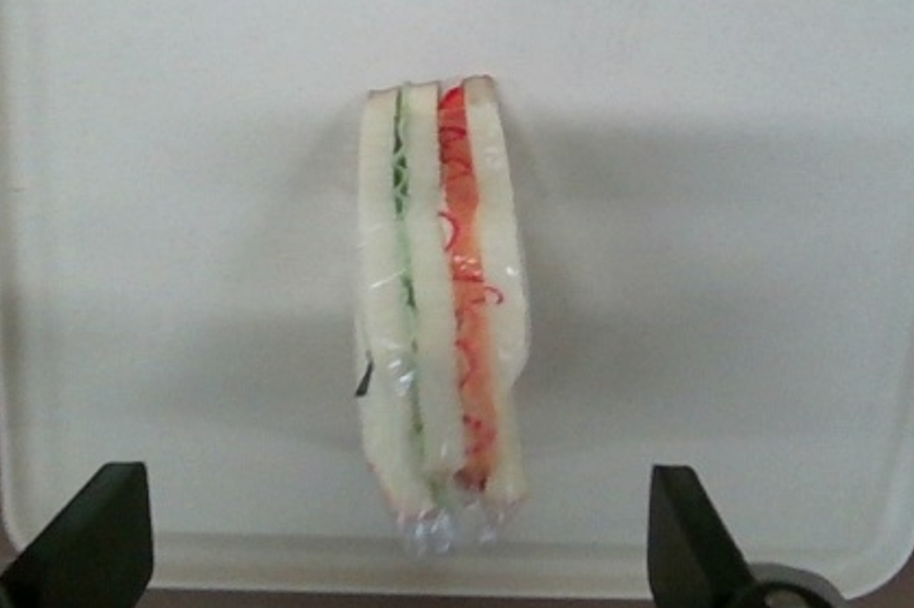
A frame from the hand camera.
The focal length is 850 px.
In the tool frame, the sandwich is offset from the fingertips by 5mm right, 4mm up and 92mm forward.
From the end effector fingertips to the beige tray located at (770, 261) it is 217mm.
